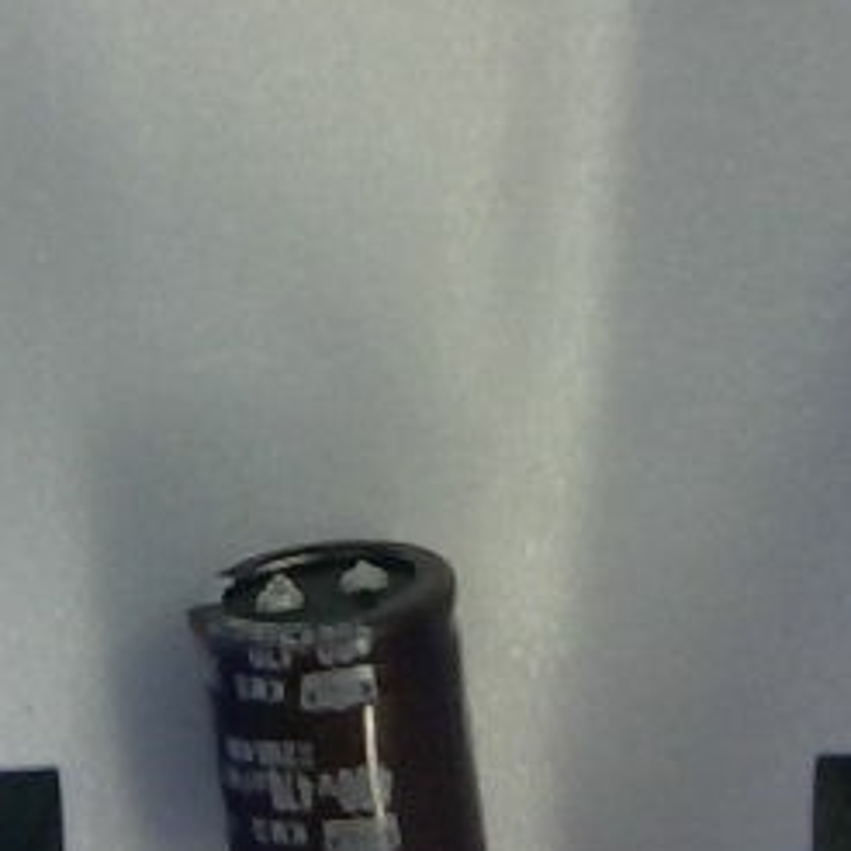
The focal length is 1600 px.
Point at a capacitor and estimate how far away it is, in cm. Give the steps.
Pixel: (330, 641)
Edge pixels: (230, 821), (477, 790)
Size in the image = sqrt((477 - 230)**2 + (821 - 790)**2) = 249 px
Physical size ~ 3.0 cm
Depth = focal length * physical size / size in the image = 1600 * 3.0 / 249 = 19.3 cm
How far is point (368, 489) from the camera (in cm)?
20.7
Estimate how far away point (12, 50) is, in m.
0.20
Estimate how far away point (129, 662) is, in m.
0.21
